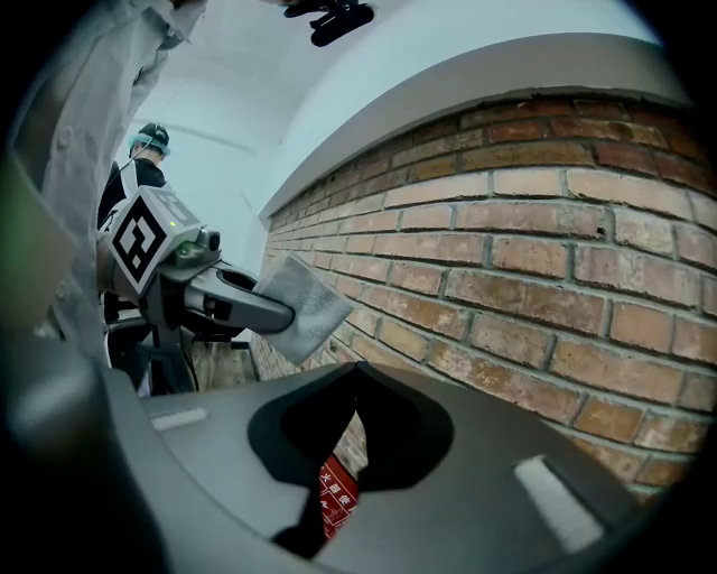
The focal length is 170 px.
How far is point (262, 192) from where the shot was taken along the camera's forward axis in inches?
59.44

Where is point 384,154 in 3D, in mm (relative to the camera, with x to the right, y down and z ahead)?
(71, -370, 416)

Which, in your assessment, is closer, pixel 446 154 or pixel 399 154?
pixel 446 154

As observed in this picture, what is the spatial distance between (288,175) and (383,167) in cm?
49.8

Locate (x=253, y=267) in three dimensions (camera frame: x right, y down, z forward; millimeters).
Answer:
(-1057, -157, 1523)

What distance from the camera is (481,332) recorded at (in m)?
0.209

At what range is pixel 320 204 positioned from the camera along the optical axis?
676 millimetres

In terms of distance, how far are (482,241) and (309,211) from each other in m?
0.747

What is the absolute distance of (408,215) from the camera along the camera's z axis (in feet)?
1.100

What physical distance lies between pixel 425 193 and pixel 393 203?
0.080 m

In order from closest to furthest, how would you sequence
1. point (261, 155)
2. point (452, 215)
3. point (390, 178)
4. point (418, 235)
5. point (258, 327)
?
point (258, 327), point (452, 215), point (418, 235), point (390, 178), point (261, 155)

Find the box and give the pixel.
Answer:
[334,494]

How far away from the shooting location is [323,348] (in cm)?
50.3

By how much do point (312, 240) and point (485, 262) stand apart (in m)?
0.627

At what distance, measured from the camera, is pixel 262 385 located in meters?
0.066

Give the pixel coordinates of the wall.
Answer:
(525, 280)

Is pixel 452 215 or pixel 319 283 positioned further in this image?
pixel 452 215

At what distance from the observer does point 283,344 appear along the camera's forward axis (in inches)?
6.69

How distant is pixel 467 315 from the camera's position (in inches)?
8.97
